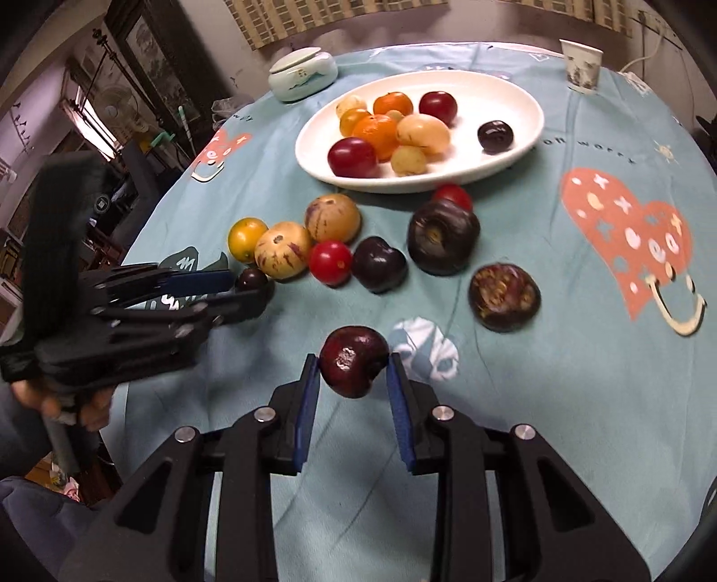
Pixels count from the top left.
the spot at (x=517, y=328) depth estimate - 138 mm
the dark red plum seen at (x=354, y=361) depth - 116 mm
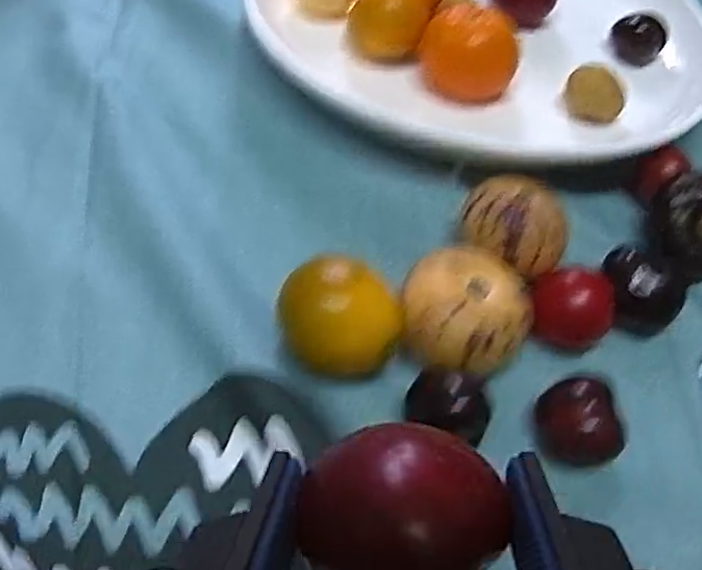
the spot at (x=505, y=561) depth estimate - 182 mm
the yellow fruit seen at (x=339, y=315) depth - 196 mm
